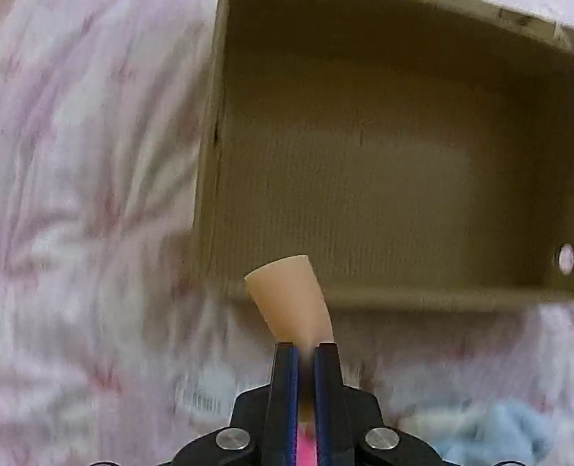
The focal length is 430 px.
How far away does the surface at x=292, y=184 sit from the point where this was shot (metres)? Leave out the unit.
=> 0.312
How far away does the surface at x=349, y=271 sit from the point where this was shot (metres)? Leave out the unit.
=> 0.310
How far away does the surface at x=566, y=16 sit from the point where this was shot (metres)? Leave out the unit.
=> 0.568
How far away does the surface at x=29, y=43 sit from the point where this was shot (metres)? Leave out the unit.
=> 0.298
